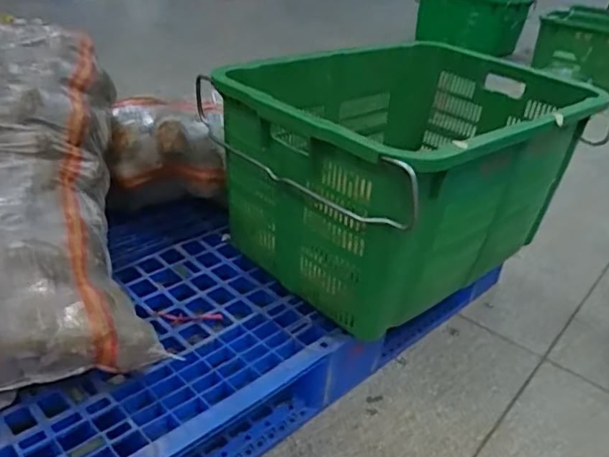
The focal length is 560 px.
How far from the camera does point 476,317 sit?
4.254ft

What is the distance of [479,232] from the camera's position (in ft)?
3.16

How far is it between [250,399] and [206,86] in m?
0.73

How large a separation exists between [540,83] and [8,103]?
3.475 feet

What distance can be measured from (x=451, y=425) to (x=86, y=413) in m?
0.62

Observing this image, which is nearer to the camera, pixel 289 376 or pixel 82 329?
pixel 82 329

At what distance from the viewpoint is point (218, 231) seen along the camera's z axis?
1.22m

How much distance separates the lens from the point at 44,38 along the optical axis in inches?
41.39

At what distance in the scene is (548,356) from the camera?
3.904 feet

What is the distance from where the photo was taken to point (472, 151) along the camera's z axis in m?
0.78

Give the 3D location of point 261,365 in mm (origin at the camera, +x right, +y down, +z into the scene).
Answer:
(-69, 221, 901)

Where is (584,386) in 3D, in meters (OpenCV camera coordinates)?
(0.560, 0.316, 1.128)

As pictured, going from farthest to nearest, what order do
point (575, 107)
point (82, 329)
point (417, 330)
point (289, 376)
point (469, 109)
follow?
point (469, 109) → point (417, 330) → point (575, 107) → point (289, 376) → point (82, 329)

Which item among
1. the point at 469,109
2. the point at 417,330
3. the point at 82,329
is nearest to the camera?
the point at 82,329

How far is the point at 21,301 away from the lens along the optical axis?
0.71 m

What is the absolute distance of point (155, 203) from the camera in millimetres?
1210

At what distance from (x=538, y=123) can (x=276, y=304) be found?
0.53 meters

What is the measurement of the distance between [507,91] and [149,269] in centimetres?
87.5

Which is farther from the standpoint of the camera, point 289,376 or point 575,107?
point 575,107

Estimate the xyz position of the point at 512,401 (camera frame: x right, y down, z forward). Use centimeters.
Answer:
(39.2, 32.8, 106.2)

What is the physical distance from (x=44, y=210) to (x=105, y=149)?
0.30m

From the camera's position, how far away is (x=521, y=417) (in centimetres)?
102.8

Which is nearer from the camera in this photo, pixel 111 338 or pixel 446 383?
pixel 111 338
